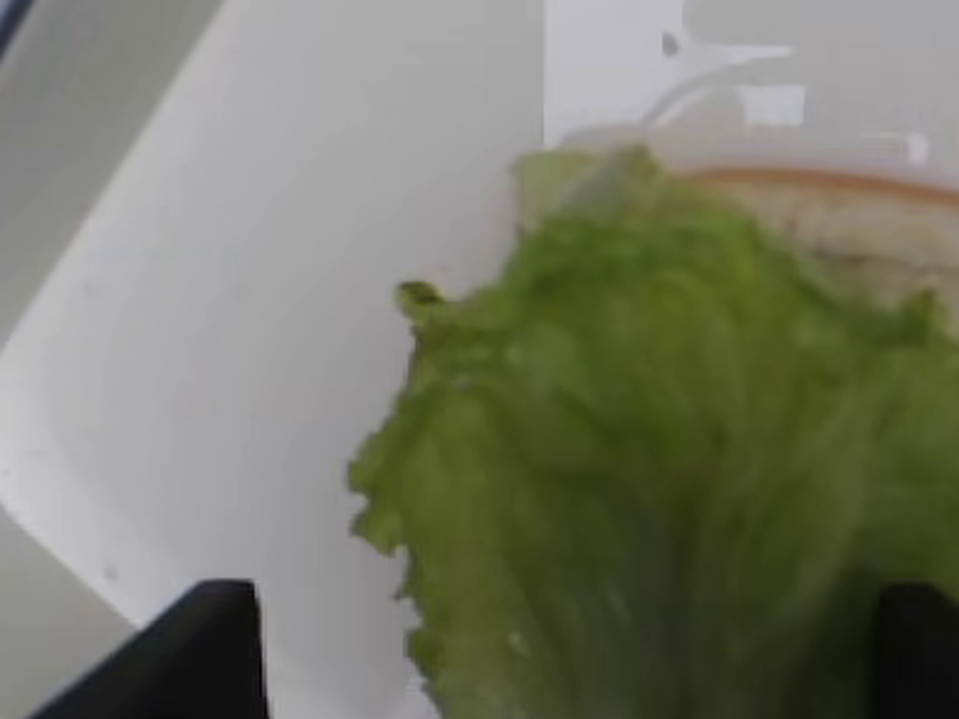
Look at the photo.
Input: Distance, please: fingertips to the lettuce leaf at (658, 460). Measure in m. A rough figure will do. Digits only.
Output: 0.02
